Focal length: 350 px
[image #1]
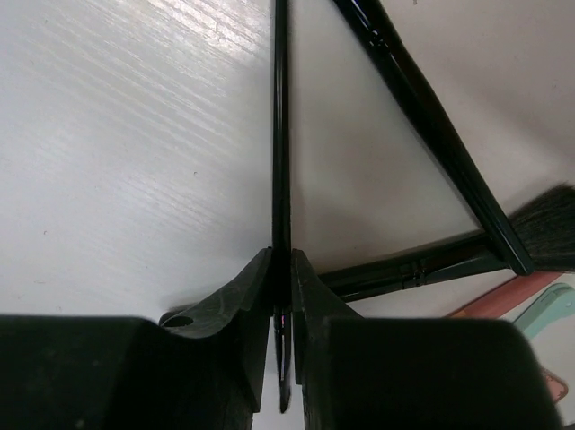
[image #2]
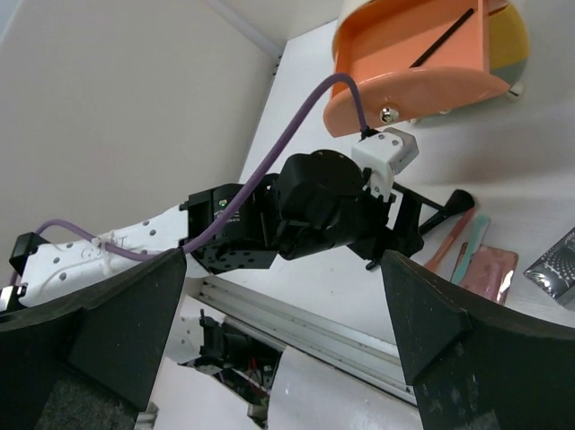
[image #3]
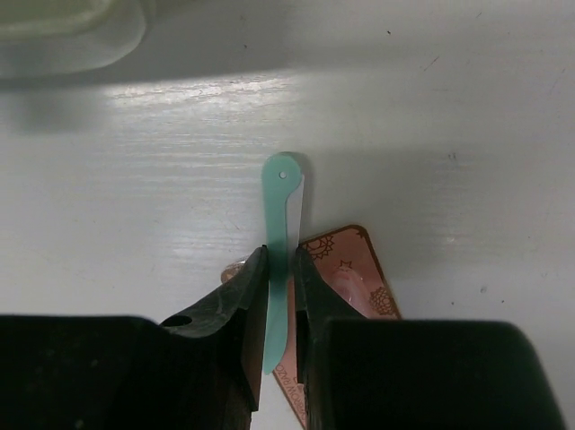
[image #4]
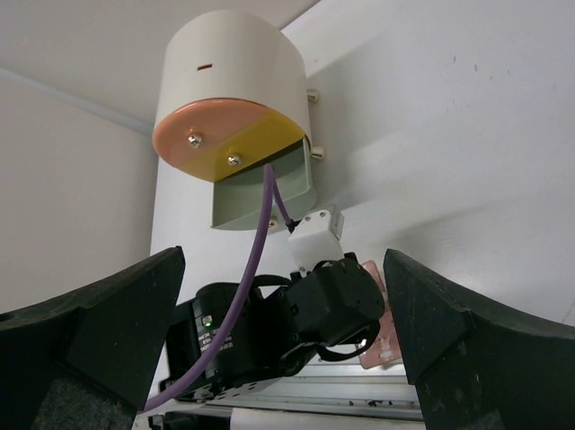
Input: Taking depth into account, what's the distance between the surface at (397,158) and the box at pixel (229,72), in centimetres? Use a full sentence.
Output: The 3D distance between the surface at (397,158) and the box at pixel (229,72) comes to 26.7 centimeters.
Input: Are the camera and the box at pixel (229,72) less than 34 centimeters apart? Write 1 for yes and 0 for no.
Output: 0
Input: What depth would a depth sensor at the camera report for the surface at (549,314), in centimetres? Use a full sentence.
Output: The camera sees the surface at (549,314) at a depth of 36.3 centimeters.
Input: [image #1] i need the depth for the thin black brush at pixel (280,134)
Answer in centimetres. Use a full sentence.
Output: The thin black brush at pixel (280,134) appears at a camera distance of 13.3 centimeters.
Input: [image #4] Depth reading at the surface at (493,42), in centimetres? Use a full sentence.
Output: The camera's distance to the surface at (493,42) comes out to 46.9 centimeters.
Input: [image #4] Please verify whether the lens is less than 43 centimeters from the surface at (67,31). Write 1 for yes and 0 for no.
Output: 0
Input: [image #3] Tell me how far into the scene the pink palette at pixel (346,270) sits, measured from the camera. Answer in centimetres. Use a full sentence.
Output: The photo places the pink palette at pixel (346,270) at a depth of 15.7 centimeters.
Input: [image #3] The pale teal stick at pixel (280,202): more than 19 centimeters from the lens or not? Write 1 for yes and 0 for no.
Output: 0
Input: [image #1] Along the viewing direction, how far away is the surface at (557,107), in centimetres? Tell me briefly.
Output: The depth of the surface at (557,107) is 13.6 centimeters.
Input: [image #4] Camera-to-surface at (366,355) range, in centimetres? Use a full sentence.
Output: Seen from the camera, the surface at (366,355) lies at a depth of 47.8 centimeters.
